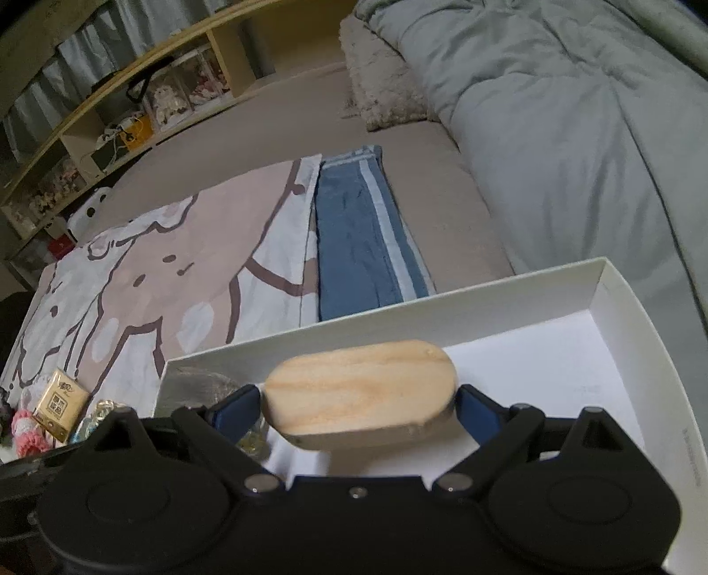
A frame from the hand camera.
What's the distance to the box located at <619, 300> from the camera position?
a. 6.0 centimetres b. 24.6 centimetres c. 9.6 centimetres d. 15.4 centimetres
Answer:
d
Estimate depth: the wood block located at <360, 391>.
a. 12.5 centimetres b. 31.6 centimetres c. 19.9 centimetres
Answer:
a
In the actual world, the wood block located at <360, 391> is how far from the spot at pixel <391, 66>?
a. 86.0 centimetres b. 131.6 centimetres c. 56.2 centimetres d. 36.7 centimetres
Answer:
c
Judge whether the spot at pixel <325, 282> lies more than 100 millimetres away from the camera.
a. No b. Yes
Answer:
b
